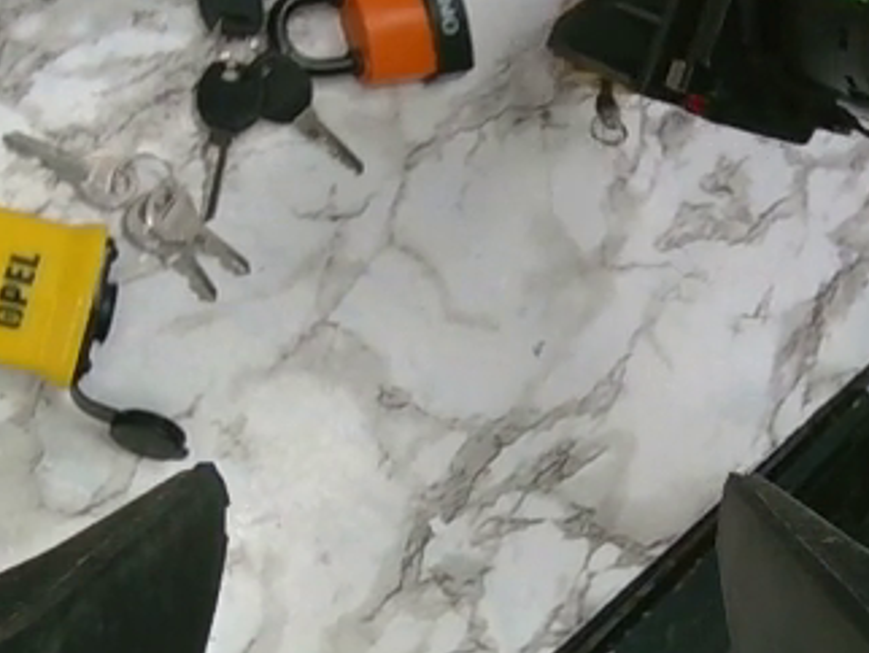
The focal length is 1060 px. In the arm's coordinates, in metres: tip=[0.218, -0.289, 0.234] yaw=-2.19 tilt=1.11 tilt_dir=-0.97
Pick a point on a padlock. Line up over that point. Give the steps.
Padlock: pixel (33, 311)
Where the gripper would land: (96, 496)
Gap right in the image ≈ -0.026 m
Gap up in the image ≈ 0.052 m
Image right, in the arm's axes = (cos(yaw), sin(yaw)) = (cos(-2.19), sin(-2.19)) = (-0.580, -0.814)
Image up, in the arm's axes = (-sin(yaw), cos(yaw)) = (0.814, -0.580)
Move = gap right * image right + gap up * image up = -0.026 * (-0.580, -0.814) + 0.052 * (0.814, -0.580) = (0.057, -0.009) m
Target = tip + move = (0.218, -0.289) + (0.057, -0.009) = (0.275, -0.298) m
Length of the move = sqrt(0.057^2 + (-0.009)^2) = 0.058 m
Lined up before the move (within 0.02 m)? 0.058 >= 0.02, so no
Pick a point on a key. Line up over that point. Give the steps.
Key: pixel (284, 103)
Where the gripper would land: (96, 496)
Gap right in the image ≈ 0.053 m
Gap up in the image ≈ 0.135 m
Image right, in the arm's axes = (cos(yaw), sin(yaw)) = (cos(-2.19), sin(-2.19)) = (-0.580, -0.814)
Image up, in the arm's axes = (-sin(yaw), cos(yaw)) = (0.814, -0.580)
Move = gap right * image right + gap up * image up = 0.053 * (-0.580, -0.814) + 0.135 * (0.814, -0.580) = (0.079, -0.121) m
Target = tip + move = (0.218, -0.289) + (0.079, -0.121) = (0.297, -0.410) m
Length of the move = sqrt(0.079^2 + (-0.121)^2) = 0.145 m
Lined up before the move (within 0.02 m)? 0.145 >= 0.02, so no
